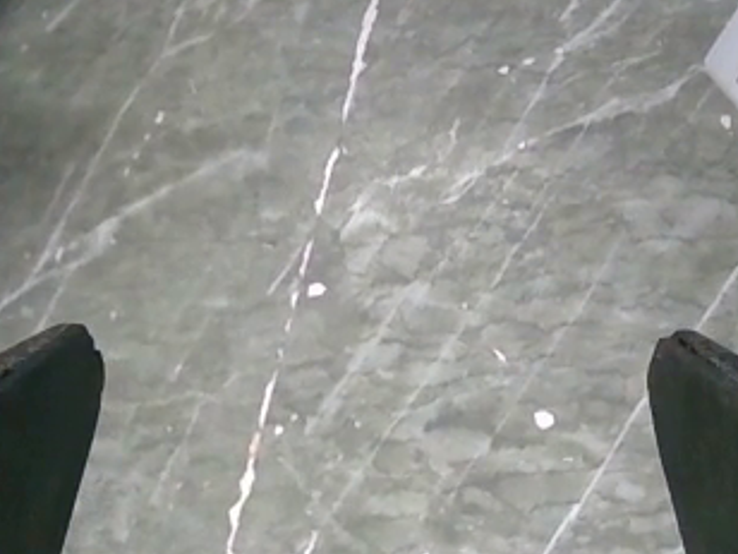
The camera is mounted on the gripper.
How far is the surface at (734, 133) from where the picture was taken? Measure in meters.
I'd estimate 0.345 m.
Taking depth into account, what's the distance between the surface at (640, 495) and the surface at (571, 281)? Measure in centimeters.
Approximately 8.2 cm.
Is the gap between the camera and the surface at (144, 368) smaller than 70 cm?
yes
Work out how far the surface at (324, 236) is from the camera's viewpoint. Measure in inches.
That's 16.0 in.
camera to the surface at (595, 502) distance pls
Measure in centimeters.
Close to 33.6 cm.
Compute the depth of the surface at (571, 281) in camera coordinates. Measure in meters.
0.358 m, roughly.
